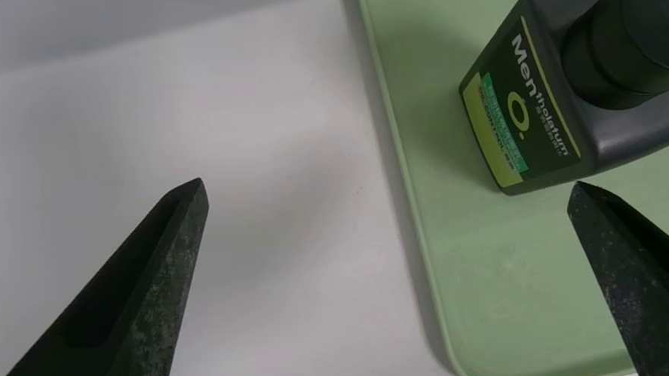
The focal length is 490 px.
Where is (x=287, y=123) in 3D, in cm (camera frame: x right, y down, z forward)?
(-2.4, -3.3, 25.7)

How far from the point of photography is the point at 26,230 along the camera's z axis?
0.26 m

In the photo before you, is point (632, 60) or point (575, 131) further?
point (575, 131)

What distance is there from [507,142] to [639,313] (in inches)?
4.87

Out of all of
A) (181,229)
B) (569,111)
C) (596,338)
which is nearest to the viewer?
(181,229)

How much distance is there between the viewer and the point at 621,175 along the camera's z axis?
24.5cm

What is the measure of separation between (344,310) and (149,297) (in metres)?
0.17

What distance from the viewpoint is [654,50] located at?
0.11 metres

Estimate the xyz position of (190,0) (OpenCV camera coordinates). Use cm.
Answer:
(-7.7, -10.0, 26.8)

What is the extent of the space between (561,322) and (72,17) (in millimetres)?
302

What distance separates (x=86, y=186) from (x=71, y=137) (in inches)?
1.08

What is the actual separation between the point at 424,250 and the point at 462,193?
0.04 meters

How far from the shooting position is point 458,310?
0.24 metres

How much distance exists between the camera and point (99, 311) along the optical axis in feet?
0.27

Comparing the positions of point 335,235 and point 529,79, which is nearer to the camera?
point 529,79

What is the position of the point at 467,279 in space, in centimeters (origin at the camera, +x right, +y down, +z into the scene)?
(6.8, 4.6, 24.1)

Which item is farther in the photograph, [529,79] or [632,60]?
[529,79]

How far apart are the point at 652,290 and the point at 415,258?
161 millimetres

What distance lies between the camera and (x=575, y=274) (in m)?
0.24

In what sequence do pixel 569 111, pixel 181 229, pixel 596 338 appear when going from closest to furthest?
pixel 181 229 → pixel 569 111 → pixel 596 338

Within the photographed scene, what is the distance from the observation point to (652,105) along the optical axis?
0.14m

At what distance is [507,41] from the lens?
6.79 inches

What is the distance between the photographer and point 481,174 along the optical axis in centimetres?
24.8
